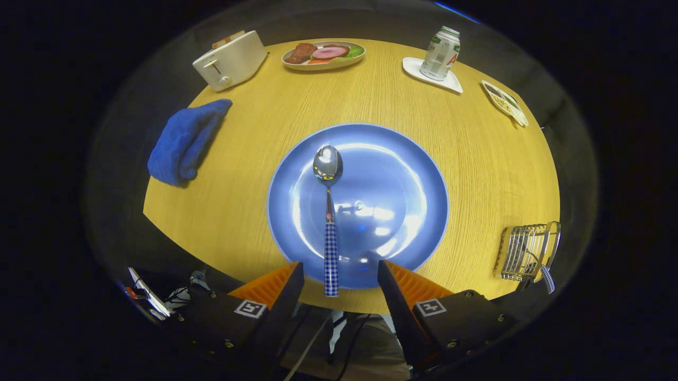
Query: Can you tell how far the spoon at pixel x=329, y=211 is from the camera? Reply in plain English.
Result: It's about 7.1 inches away.
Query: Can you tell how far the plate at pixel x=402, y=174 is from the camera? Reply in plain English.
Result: It's about 7.9 inches away.
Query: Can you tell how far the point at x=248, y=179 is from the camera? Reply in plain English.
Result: It's about 8.8 inches away.
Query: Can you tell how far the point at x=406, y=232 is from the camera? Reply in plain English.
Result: It's about 7.4 inches away.
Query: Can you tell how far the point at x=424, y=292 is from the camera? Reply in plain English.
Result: It's about 3.5 inches away.
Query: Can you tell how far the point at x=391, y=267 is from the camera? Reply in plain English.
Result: It's about 5.3 inches away.
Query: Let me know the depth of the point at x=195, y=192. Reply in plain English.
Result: The depth is 8.9 inches.
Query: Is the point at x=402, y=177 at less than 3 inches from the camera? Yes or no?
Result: no
